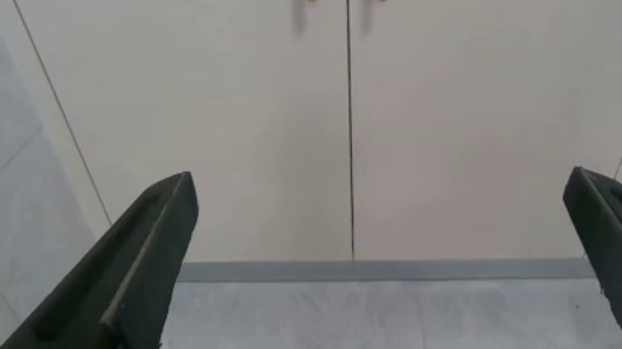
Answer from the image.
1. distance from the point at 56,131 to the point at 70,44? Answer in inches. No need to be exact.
6
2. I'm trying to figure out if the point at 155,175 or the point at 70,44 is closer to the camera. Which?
point at 70,44
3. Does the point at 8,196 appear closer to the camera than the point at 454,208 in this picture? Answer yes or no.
yes
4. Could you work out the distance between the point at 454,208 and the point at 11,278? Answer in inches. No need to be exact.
26
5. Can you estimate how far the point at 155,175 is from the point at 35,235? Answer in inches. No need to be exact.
7
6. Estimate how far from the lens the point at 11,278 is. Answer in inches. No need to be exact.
26
